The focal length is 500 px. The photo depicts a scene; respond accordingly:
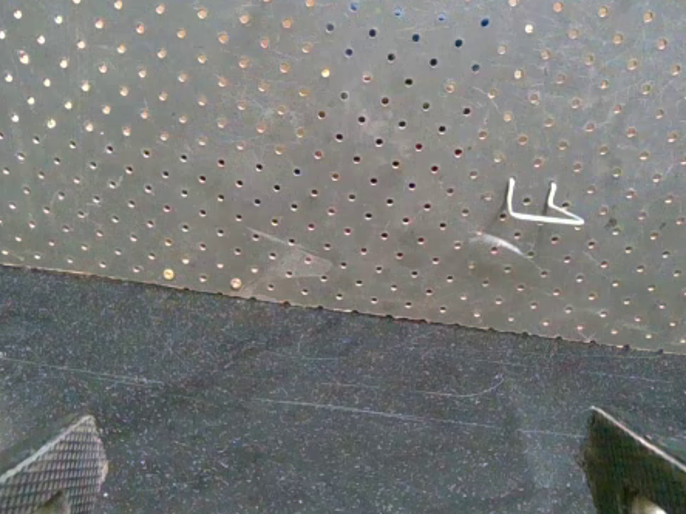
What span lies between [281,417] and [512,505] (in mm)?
131

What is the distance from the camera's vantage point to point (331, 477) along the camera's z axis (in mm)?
260

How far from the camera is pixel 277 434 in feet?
0.919

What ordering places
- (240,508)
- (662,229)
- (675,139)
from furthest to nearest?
1. (662,229)
2. (675,139)
3. (240,508)

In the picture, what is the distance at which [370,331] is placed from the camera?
0.368m

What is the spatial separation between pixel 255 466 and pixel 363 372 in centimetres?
9.7

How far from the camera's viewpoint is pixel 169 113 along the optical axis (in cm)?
32.6

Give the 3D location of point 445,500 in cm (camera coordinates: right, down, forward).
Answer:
(5.2, 12.4, 25.5)

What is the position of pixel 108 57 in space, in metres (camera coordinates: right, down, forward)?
(-0.149, -0.127, 0.313)

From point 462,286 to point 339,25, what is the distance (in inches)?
7.73

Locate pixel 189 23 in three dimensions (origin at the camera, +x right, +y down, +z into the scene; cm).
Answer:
(-9.4, -14.2, 30.2)

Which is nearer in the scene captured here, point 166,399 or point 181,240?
point 166,399

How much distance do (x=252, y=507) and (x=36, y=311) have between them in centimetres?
21.6

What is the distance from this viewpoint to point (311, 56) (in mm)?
306

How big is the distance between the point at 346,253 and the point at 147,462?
0.185 meters

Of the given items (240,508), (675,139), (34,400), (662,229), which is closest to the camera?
(240,508)

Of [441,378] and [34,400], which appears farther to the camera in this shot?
[441,378]

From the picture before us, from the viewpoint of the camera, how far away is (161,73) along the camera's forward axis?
315 millimetres

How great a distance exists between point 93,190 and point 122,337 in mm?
108

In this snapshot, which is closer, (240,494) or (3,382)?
(240,494)

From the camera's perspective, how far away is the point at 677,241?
0.344 meters

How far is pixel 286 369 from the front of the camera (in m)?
0.325

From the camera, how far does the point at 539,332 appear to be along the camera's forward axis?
1.252 ft
